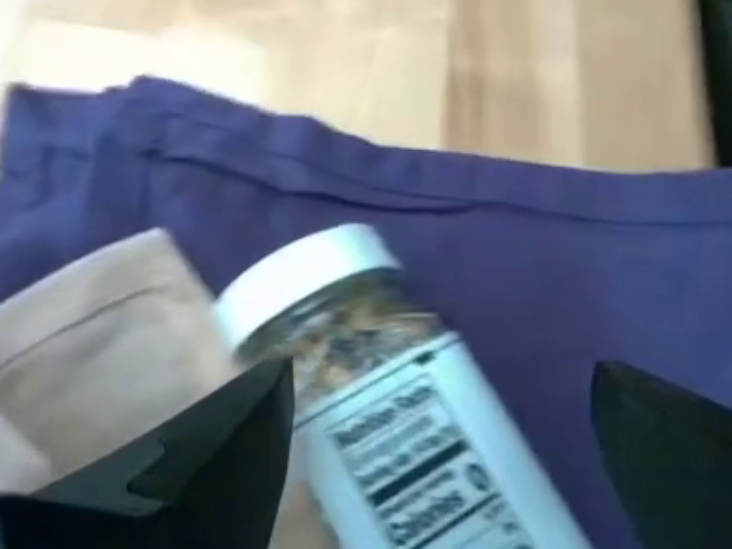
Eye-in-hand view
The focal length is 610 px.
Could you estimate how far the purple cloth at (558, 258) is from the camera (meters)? 0.180 meters
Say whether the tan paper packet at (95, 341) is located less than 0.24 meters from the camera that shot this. yes
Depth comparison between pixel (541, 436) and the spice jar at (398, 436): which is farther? pixel (541, 436)
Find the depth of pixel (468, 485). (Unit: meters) 0.117 meters
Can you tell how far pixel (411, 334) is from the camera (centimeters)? 13.0 centimeters
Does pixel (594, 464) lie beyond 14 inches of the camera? no
